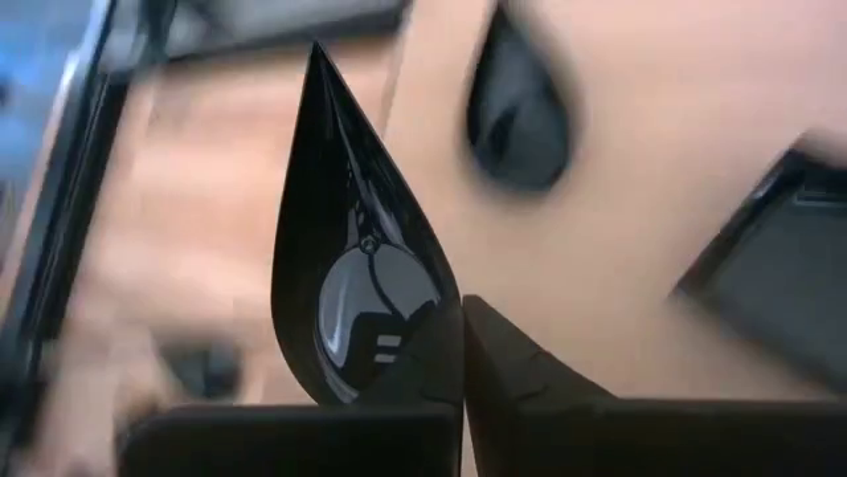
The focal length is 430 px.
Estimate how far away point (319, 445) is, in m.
0.04
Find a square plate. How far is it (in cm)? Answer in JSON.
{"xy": [782, 259], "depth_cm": 13.7}
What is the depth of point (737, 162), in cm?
15.7
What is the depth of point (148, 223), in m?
0.42
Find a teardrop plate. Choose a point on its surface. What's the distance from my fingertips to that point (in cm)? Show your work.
Where the fingertips would meet: at (463, 315), depth ≈ 10.9 cm
Teardrop plate: at (520, 118), depth ≈ 18.6 cm
Forward = object depth - fingertip depth = 18.6 - 10.9 = 7.7 cm
Right of the fingertips ≈ 3.2 cm
Down from the fingertips ≈ -7.2 cm
Distance = √(forward² + right² + down²) = √(7.7² + 3.2² + (-7.2)²) = 11.0 cm
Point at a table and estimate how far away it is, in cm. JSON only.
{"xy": [622, 252], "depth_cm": 17.0}
